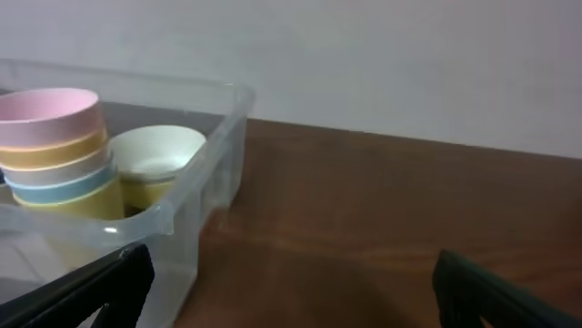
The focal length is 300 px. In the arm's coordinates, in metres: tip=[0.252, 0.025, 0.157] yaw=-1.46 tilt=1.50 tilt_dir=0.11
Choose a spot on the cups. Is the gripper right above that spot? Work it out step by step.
Cups: pixel (55, 145)
Spot straight below the gripper: below the picture
Error right in the picture: about -0.162 m
Error up in the picture: about 0.115 m
Picture right, in the arm's axes = (cos(yaw), sin(yaw)) = (cos(-1.46), sin(-1.46)) = (0.111, -0.994)
Picture up, in the arm's axes = (-sin(yaw), cos(yaw)) = (0.994, 0.111)
Move = error right * picture right + error up * picture up = -0.162 * (0.111, -0.994) + 0.115 * (0.994, 0.111) = (0.096, 0.174) m
New position = tip + move = (0.252, 0.025) + (0.096, 0.174) = (0.348, 0.199) m
Length of the move = sqrt(0.096^2 + 0.174^2) = 0.199 m
Lined up (within 0.02 m)? 0.199 >= 0.02, so no
